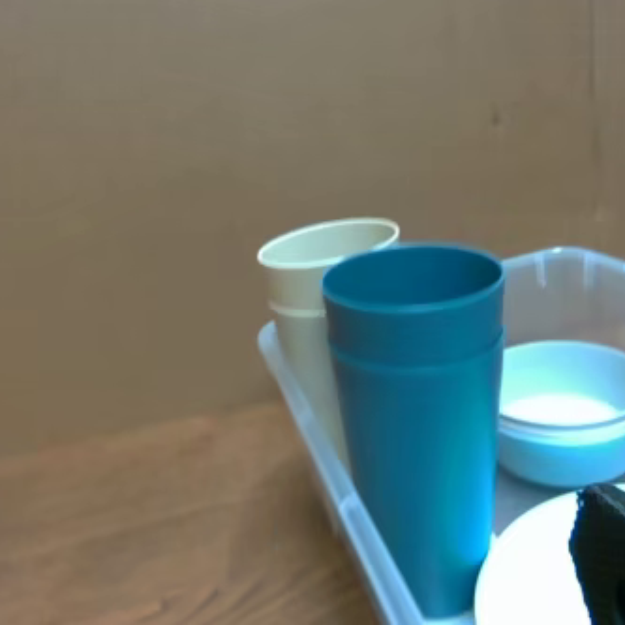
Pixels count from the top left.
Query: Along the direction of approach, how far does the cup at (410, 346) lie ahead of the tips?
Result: Around 16.2 centimetres
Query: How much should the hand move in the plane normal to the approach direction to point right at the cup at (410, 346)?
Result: Right: 5.8 centimetres, down: 7.0 centimetres
